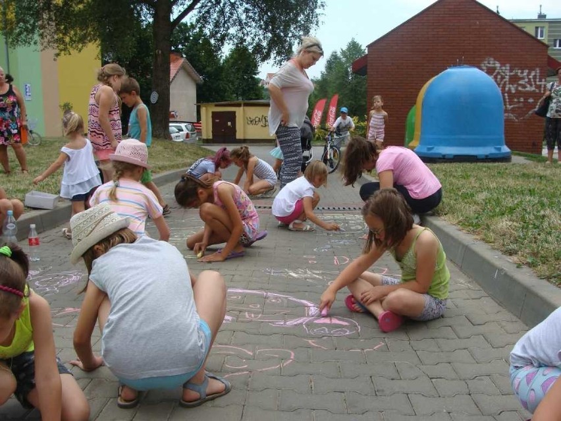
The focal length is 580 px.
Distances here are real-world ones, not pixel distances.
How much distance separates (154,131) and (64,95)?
1539cm

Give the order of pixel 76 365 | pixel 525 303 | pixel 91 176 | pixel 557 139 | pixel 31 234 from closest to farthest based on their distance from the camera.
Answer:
1. pixel 76 365
2. pixel 525 303
3. pixel 31 234
4. pixel 91 176
5. pixel 557 139

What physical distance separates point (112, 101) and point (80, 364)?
421 cm

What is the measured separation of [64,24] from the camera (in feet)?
64.0

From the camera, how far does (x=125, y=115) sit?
38.8 m

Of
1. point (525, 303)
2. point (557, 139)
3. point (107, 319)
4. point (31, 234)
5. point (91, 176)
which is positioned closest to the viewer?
point (107, 319)

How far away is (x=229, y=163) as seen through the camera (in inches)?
286

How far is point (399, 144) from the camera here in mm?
21625

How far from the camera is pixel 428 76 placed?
21.0 m

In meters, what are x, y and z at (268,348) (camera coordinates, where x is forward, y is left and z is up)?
(3.28, 0.07, -0.78)

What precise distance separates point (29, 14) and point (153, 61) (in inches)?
169

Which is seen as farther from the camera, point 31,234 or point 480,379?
point 31,234

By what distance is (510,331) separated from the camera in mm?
3527

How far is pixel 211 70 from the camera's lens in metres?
57.2

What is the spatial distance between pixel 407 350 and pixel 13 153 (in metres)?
12.4

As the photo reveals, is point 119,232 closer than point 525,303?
Yes

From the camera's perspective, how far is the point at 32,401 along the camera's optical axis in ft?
8.04

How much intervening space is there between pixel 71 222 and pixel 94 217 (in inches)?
7.9

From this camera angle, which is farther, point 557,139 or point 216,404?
point 557,139

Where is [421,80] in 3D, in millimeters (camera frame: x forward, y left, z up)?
(21031, -5100, 4706)

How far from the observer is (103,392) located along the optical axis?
8.98 feet

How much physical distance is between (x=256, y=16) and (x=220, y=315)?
780 inches

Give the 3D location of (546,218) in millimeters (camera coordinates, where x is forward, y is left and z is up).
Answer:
(5156, -2363, -70)
